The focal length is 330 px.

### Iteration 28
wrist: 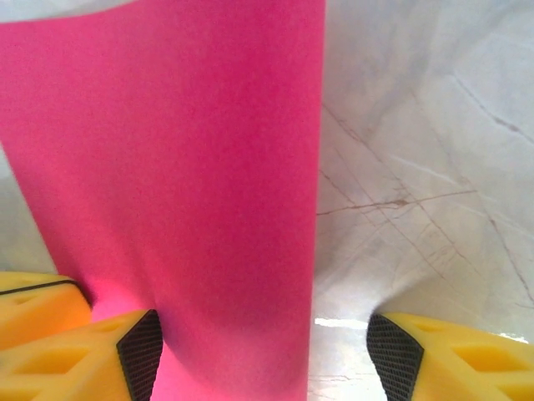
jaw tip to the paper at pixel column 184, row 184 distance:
4.6 cm.

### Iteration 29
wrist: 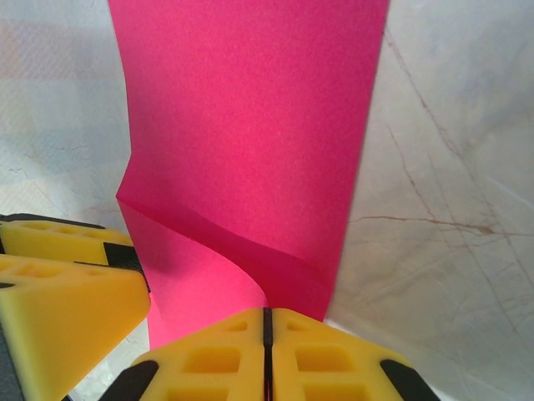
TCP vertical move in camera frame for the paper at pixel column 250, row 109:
Up.

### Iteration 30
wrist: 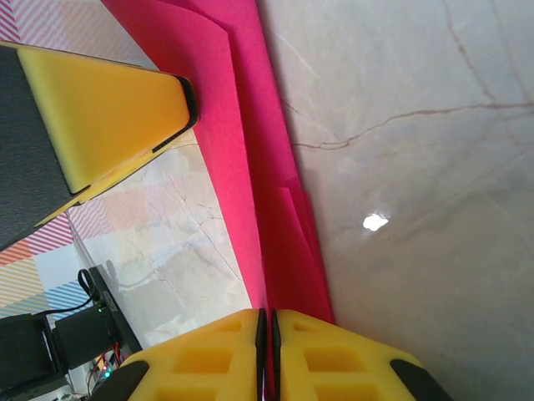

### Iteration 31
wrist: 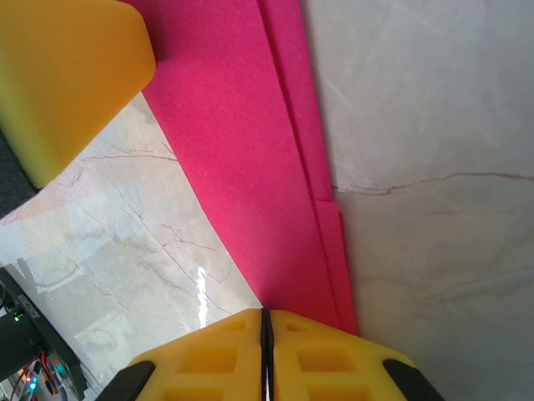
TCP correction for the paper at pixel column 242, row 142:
0.6 cm to the left, then 5.2 cm up.
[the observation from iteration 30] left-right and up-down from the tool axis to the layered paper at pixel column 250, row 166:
0.5 cm to the left, then 4.1 cm up.
